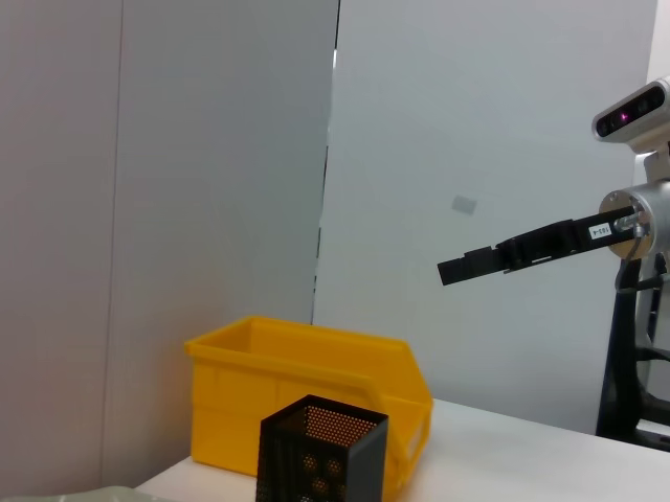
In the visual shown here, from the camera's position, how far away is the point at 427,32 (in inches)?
33.14

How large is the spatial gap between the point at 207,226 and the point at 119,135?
154mm

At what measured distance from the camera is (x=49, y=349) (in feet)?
1.65

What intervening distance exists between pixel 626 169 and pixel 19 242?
2.239ft

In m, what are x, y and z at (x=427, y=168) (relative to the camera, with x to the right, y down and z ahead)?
(0.135, -0.114, 0.862)

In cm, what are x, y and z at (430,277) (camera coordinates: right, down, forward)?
(14.1, 3.4, 87.7)

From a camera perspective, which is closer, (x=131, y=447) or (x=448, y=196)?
(x=131, y=447)

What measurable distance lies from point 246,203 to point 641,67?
503 mm

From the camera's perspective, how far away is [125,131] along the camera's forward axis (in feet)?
1.79

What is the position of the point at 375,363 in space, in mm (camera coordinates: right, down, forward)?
(50, 117, 672)

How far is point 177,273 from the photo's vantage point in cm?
63.3

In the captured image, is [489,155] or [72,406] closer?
[72,406]

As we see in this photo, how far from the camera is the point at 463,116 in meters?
0.84

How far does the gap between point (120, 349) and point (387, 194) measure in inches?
17.36

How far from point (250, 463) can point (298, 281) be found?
0.33 meters

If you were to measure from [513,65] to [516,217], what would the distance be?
0.634 feet

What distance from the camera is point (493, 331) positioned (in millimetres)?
863

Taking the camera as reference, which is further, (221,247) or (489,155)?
(489,155)

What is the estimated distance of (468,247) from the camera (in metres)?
0.86

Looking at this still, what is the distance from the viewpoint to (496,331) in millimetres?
861

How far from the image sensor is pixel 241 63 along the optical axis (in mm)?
688

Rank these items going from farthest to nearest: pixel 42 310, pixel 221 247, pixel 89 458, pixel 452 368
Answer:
pixel 452 368 → pixel 221 247 → pixel 89 458 → pixel 42 310

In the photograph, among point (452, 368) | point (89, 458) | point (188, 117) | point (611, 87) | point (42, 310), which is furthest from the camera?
point (452, 368)
